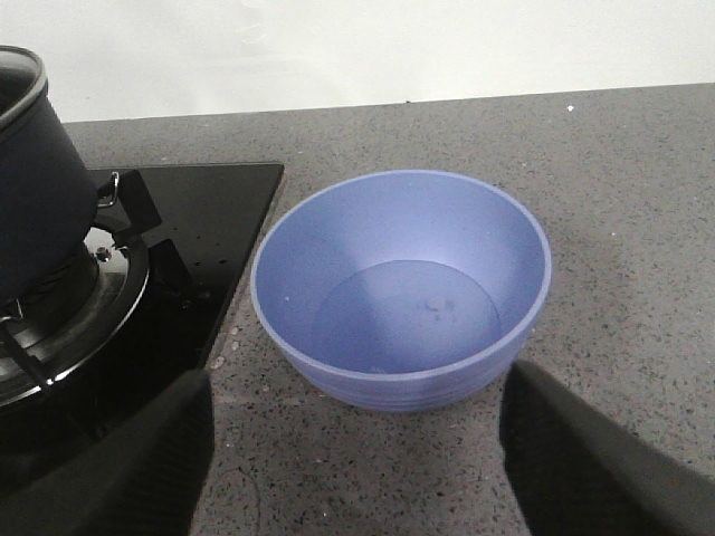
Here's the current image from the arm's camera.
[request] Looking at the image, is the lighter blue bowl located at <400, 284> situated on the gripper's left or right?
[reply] right
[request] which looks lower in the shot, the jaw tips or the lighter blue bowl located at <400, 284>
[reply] the jaw tips
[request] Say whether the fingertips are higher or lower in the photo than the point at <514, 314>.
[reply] lower
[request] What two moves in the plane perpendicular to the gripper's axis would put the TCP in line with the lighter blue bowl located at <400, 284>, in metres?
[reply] right by 0.027 and down by 0.065
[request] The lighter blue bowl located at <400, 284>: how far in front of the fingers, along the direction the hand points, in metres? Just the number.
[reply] 0.214
